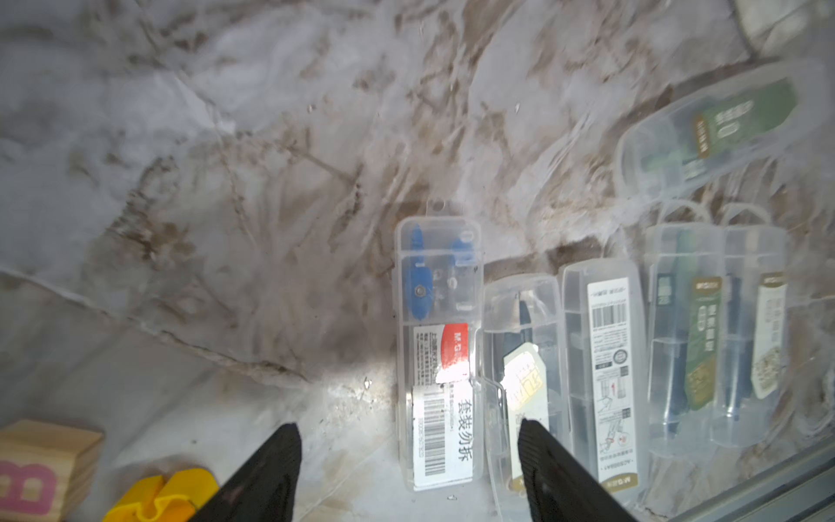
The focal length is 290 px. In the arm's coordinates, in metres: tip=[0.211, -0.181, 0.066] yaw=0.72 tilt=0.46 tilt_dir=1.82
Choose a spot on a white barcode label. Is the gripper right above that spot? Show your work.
White barcode label: at (442, 403)
Going straight down, the gripper lands at: (388, 368)
Gap right in the picture ≈ 0.024 m
Gap up in the picture ≈ -0.013 m
Picture right, in the arm's axes = (cos(yaw), sin(yaw)) = (cos(0.72), sin(0.72)) = (0.752, 0.659)
Picture up, in the arm's axes = (-sin(yaw), cos(yaw)) = (-0.659, 0.752)
Move = gap right × picture right + gap up × picture up = 0.024 × (0.752, 0.659) + (-0.013) × (-0.659, 0.752) = (0.027, 0.006) m
Goal = tip + move = (0.211, -0.181) + (0.027, 0.006) = (0.238, -0.175) m
Distance to move = √(0.027² + 0.006²) = 0.028 m
Lined up (within 0.02 m)? 0.028 ≥ 0.02, so no
